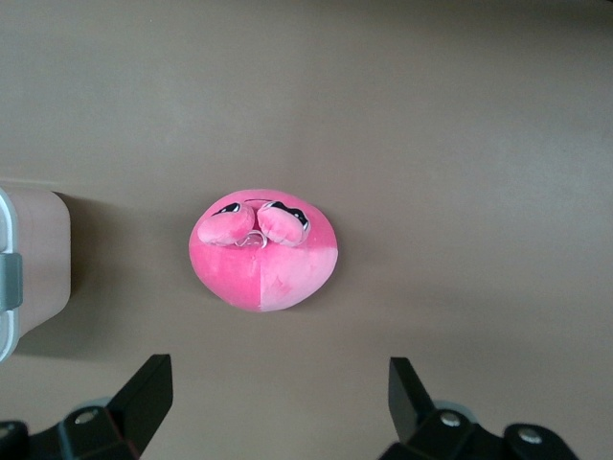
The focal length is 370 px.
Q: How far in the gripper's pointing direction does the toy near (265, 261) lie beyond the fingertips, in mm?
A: About 255 millimeters, forward only.
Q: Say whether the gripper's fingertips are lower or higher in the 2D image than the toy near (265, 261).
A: The gripper's fingertips are lower in the 2D image.
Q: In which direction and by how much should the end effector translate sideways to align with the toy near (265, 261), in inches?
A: It comes to 1.4 inches left.
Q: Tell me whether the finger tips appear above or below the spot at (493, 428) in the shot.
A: In the shot, the finger tips are above the spot at (493, 428).
